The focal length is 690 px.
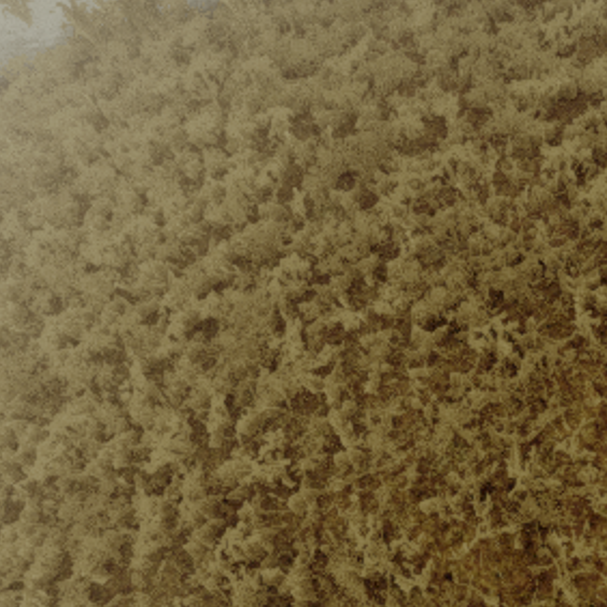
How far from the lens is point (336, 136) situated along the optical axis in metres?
9.43

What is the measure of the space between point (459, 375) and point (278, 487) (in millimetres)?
2277

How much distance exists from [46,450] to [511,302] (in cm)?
550

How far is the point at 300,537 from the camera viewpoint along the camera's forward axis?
7467 millimetres

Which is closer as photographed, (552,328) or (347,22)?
(552,328)

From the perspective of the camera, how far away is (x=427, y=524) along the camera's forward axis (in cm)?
704

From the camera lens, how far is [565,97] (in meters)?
8.37

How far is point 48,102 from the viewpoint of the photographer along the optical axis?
433 inches

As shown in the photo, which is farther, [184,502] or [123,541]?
[123,541]

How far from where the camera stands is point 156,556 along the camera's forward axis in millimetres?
7968

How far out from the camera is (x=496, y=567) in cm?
651

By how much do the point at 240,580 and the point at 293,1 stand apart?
7.94 meters

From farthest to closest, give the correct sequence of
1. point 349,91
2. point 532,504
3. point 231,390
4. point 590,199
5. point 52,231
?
point 52,231, point 349,91, point 231,390, point 590,199, point 532,504

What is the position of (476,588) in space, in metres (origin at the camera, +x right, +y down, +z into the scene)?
(1.63, 2.55, 6.56)

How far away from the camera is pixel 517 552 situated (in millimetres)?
6642

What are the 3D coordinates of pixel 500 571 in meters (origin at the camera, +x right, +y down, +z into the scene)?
(1.87, 2.44, 6.64)

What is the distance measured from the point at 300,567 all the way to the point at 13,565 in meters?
3.26

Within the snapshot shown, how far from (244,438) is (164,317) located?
1912mm

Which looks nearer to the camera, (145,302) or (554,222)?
(554,222)

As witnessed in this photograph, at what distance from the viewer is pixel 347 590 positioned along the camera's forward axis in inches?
279

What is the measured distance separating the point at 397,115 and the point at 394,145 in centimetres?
53

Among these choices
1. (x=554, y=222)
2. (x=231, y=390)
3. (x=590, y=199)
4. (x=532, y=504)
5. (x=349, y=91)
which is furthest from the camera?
(x=349, y=91)

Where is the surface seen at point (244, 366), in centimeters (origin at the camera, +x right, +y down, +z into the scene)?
(-62, 66, 815)
